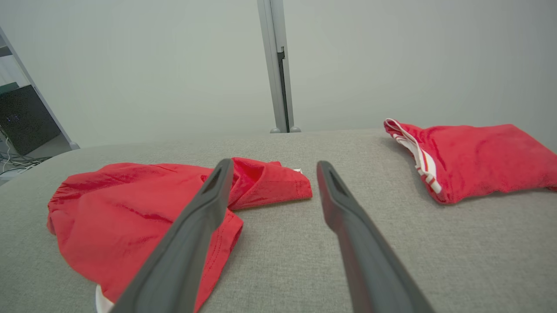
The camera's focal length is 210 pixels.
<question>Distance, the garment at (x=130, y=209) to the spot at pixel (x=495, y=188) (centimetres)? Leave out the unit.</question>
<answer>41.1</answer>
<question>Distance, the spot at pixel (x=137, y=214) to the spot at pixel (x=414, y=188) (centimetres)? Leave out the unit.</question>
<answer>32.5</answer>
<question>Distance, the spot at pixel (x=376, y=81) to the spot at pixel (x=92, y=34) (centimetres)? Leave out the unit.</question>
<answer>92.7</answer>
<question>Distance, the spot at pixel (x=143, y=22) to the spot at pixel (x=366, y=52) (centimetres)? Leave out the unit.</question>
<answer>66.9</answer>
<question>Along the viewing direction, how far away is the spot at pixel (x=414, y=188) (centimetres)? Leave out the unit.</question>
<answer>25.9</answer>
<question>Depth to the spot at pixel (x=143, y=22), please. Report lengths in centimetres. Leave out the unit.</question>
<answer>64.2</answer>
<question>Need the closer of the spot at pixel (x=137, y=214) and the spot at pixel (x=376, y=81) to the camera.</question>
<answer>spot at pixel (x=137, y=214)</answer>
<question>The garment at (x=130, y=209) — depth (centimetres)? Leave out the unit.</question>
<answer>23.7</answer>
